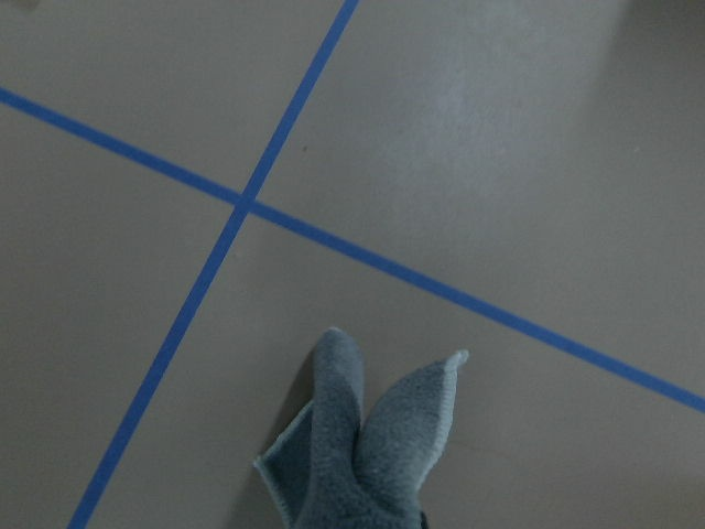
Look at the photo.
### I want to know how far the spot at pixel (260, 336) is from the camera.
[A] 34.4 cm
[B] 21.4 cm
[A] 34.4 cm

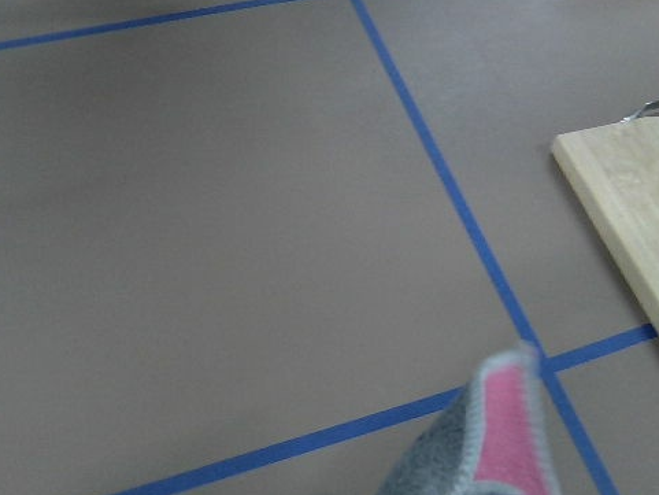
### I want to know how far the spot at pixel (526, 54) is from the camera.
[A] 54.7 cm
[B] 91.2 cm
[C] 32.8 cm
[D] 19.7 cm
[A] 54.7 cm

